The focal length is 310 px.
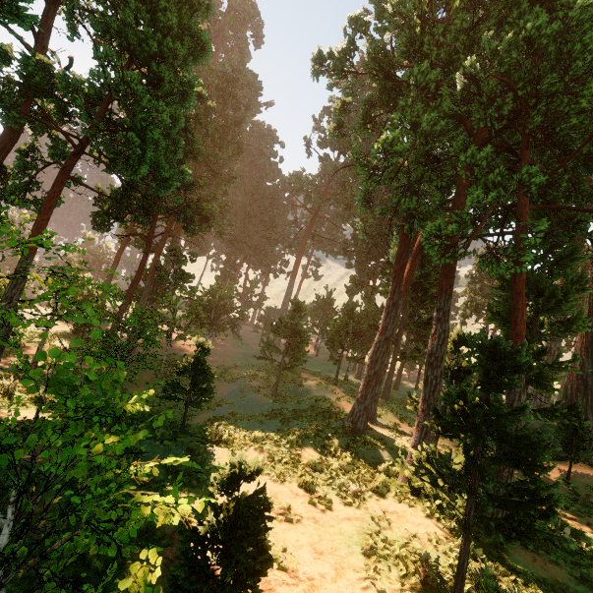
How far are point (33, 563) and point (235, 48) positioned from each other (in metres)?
58.8

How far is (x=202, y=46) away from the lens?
1640 cm

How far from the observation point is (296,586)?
22.4 ft

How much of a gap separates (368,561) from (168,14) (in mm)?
21321

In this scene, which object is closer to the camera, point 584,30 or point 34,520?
point 34,520

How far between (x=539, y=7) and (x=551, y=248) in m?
10.5

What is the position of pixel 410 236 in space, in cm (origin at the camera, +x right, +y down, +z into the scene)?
(554, -289, 1530)

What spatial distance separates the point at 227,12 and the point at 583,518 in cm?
6055

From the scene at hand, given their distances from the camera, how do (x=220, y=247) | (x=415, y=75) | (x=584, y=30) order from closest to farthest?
(x=584, y=30) < (x=415, y=75) < (x=220, y=247)

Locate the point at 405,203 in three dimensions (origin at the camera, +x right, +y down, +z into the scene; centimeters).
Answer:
(469, -398, 1355)

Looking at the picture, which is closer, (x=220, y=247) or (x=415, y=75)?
(x=415, y=75)

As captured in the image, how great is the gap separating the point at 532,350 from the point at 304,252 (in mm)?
35505

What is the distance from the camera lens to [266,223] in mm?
51971

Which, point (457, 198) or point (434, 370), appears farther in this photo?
point (457, 198)

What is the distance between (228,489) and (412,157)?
1390 cm

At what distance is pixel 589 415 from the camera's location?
60.4 ft

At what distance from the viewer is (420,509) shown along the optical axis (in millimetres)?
10473

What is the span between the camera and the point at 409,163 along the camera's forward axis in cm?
1359

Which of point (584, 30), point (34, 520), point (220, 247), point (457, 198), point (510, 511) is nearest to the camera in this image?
point (510, 511)

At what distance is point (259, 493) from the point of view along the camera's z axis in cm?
507

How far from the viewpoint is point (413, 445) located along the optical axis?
11.8 m

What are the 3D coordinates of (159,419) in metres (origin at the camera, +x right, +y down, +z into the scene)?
(-1.94, 1.75, 4.45)

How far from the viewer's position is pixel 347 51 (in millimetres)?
15137
